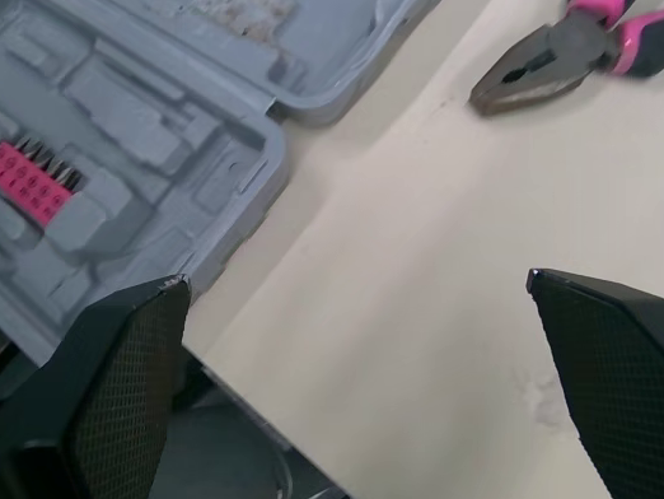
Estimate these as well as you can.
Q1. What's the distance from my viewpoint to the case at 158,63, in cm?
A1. 20.1

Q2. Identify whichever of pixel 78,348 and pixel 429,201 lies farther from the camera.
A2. pixel 429,201

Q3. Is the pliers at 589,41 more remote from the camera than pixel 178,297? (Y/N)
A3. Y.

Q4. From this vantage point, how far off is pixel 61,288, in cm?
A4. 18.5

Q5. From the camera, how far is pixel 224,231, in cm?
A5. 17.1

